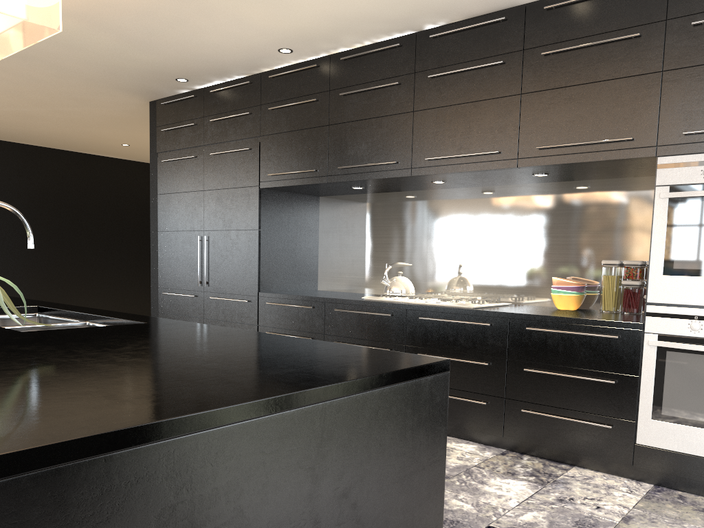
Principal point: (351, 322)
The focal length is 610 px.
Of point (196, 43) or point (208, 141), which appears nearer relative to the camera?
point (196, 43)

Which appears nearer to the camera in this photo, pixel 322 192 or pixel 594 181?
pixel 594 181

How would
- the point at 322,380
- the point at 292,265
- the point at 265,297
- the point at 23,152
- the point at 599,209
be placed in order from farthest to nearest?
the point at 23,152 → the point at 292,265 → the point at 265,297 → the point at 599,209 → the point at 322,380

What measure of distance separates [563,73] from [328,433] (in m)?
2.78

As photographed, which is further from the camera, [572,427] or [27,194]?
[27,194]

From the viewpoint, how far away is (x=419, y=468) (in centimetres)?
146

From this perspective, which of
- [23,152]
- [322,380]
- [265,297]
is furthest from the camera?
[23,152]

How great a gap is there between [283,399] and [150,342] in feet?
2.42

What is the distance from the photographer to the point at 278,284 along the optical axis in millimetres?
5009

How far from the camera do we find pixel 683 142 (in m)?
2.87

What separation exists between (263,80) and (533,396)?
3096 millimetres

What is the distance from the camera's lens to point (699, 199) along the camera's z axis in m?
2.84

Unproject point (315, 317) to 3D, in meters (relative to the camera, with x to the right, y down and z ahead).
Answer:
(-0.27, -0.04, 4.47)

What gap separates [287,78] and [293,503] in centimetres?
401

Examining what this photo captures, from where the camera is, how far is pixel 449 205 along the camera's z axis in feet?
14.7

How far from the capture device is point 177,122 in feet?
17.7

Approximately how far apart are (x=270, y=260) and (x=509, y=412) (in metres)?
2.34

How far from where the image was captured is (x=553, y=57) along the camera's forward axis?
3235 millimetres

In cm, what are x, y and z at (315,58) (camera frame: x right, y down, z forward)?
(-26, -188, 433)

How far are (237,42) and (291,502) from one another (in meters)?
3.74

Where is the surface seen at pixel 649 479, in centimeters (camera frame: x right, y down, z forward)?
(151, 80, 307)

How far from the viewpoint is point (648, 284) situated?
300cm

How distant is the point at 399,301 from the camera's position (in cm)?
409
